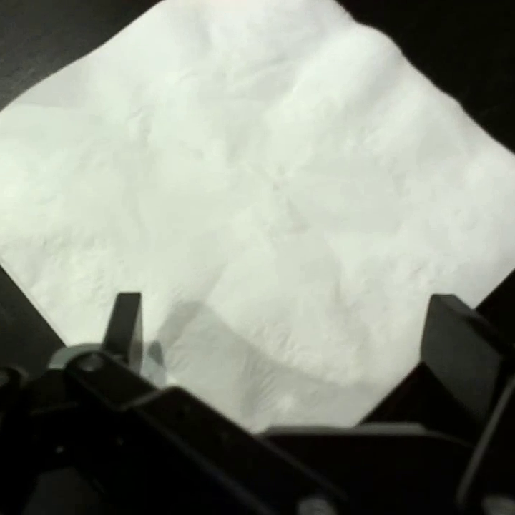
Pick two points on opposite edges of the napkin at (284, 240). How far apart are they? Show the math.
Actual size ≈ 16.8 cm
Endpoints: (97, 49), (410, 368)
Size in the image = √((410 − 97)² + (368 − 49)²) = 447 px
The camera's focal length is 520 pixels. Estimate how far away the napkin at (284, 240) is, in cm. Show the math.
Distance = focal length × actual size / size in the image = 520 × 16.8 / 447 = 19.5 cm
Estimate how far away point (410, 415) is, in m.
0.165
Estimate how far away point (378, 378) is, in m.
0.169
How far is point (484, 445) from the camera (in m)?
0.083
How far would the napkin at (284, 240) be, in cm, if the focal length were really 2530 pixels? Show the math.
Distance = focal length × actual size / size in the image = 2530 × 16.8 / 447 = 95.1 cm
